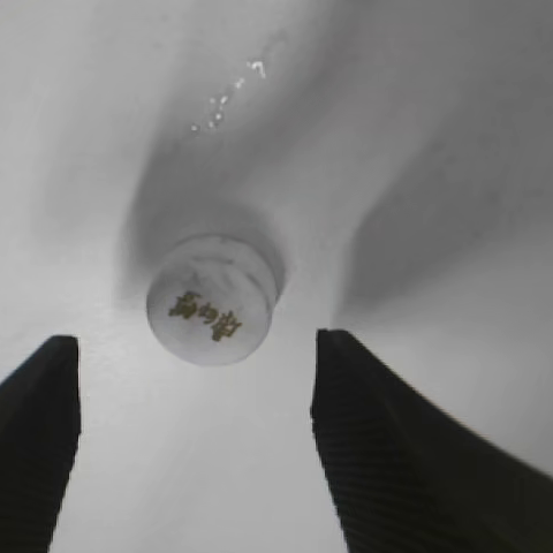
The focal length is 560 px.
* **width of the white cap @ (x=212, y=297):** 28 mm.
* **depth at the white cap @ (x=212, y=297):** 124 mm.
